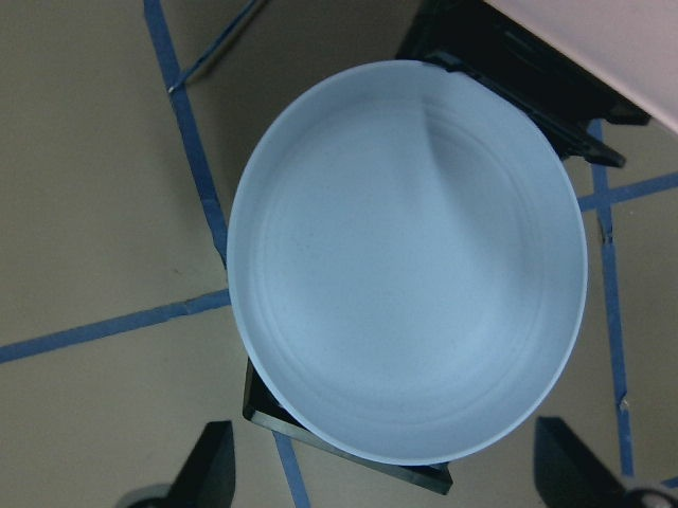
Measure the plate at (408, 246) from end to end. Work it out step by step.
Actual span ~ 19.3 cm
Edges: (407, 61), (407, 464)
Span in pixels = 464 - 61 = 403 px
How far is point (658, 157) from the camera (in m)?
0.32
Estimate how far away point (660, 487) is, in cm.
38.2
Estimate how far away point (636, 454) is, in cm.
37.4
